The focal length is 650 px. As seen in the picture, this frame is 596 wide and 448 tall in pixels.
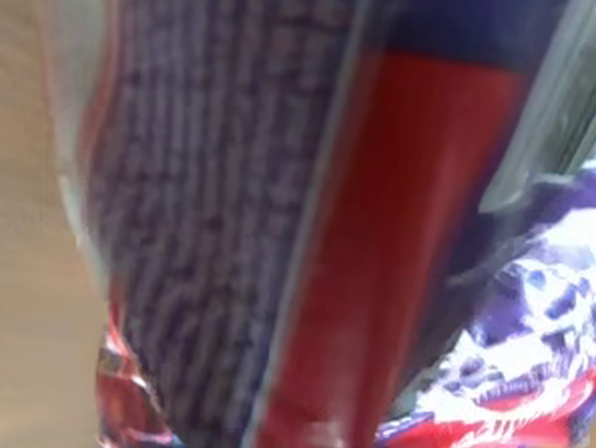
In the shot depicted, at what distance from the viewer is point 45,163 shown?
0.118 m

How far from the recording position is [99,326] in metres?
0.179

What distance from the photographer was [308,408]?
67 millimetres

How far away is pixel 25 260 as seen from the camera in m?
0.138

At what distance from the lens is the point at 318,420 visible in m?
0.067

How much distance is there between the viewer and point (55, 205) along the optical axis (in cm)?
12.8
